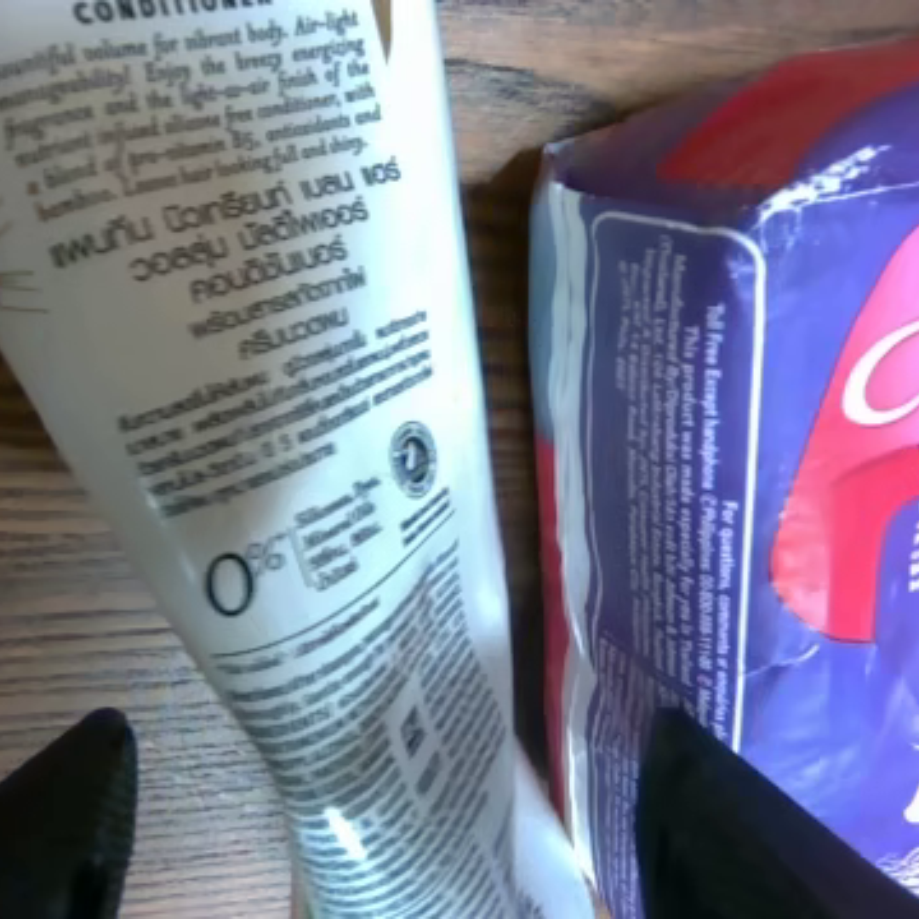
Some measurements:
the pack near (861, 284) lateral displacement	1.7 inches right
